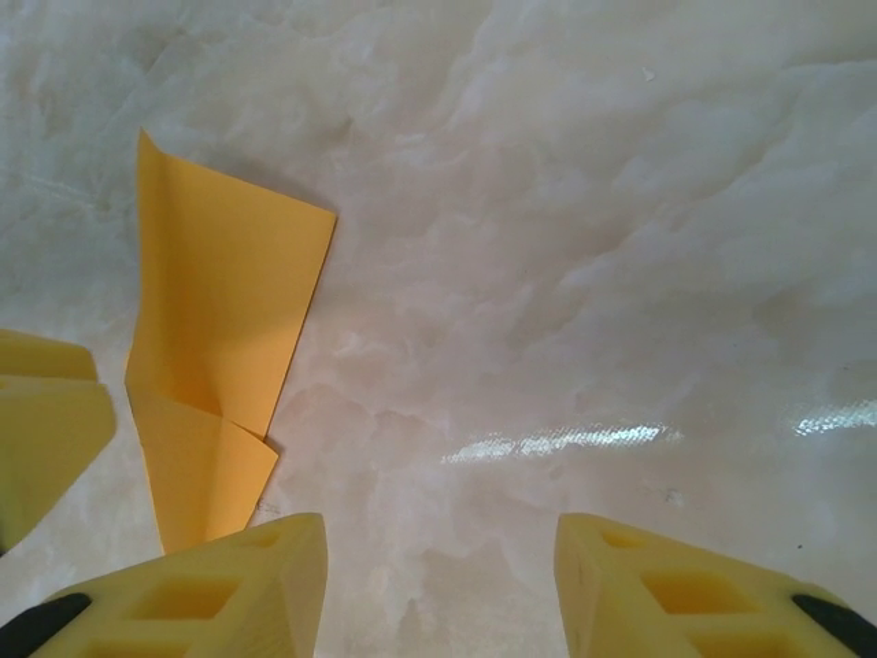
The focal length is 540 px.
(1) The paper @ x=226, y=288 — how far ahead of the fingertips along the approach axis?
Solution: about 0.145 metres
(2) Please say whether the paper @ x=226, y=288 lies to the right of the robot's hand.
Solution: nope
